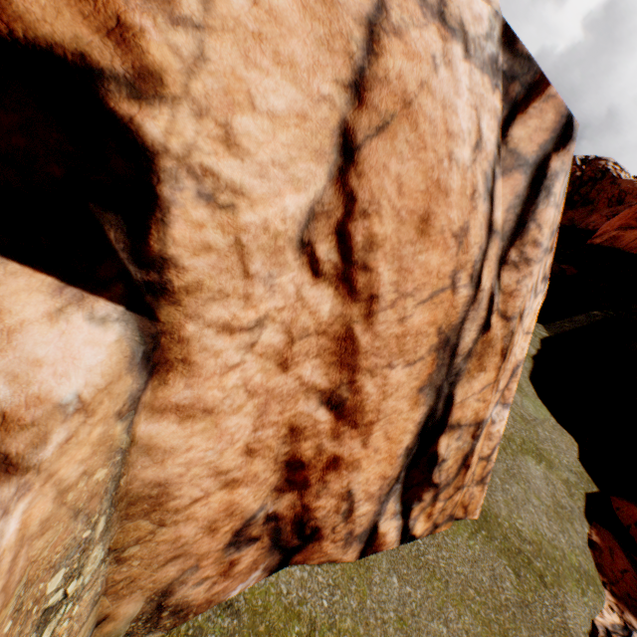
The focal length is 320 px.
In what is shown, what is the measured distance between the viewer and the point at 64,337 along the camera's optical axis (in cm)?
180

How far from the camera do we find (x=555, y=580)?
6785 millimetres

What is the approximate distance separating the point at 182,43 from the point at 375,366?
3338 mm

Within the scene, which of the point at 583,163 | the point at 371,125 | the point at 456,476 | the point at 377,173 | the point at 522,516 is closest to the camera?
the point at 371,125

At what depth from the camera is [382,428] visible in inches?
172

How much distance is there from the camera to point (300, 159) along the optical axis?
245 cm

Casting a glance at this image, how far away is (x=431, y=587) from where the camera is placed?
18.1 ft

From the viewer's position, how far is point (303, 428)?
3.65m

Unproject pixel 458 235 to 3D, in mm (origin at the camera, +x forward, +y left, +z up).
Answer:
(3854, -1692, 1006)

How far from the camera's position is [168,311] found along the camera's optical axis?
7.16ft

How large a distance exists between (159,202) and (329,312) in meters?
1.84

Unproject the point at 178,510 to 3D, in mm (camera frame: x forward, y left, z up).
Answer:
(2959, 1299, -1780)

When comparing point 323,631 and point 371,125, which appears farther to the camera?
point 323,631

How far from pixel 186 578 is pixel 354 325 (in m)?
3.27

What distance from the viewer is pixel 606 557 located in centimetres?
787

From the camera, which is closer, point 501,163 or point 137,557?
point 137,557

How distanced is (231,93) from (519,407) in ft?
41.8

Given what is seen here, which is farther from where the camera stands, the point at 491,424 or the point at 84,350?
the point at 491,424

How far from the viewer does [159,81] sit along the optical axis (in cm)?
177

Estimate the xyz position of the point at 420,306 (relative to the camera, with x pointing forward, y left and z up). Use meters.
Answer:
(3.94, -1.26, 0.15)

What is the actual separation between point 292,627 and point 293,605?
21 centimetres

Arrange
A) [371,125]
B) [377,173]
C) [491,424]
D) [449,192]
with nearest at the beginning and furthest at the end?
[371,125], [377,173], [449,192], [491,424]

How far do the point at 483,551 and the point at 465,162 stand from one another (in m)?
7.33
